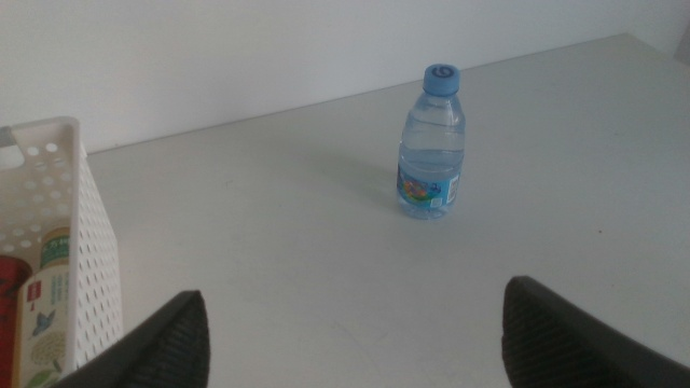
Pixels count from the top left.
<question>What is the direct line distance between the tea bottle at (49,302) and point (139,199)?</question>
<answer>Approximately 0.207m</answer>
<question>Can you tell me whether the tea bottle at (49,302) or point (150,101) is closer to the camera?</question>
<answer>The tea bottle at (49,302)</answer>
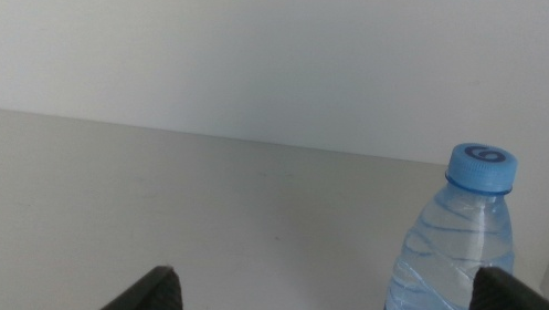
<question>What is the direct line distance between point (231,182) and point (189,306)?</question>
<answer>Approximately 0.199m</answer>
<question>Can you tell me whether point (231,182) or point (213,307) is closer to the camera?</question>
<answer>Point (213,307)</answer>
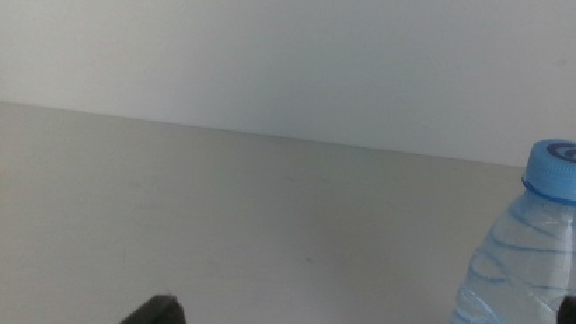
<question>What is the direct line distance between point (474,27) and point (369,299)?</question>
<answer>Approximately 0.298m</answer>
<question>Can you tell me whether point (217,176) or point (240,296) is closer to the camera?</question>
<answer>Point (240,296)</answer>
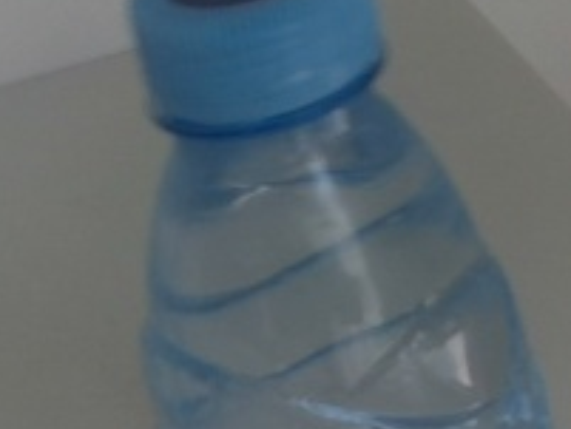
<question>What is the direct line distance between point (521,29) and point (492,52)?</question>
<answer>Approximately 0.112m</answer>
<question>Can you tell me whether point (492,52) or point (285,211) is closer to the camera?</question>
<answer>Point (285,211)</answer>
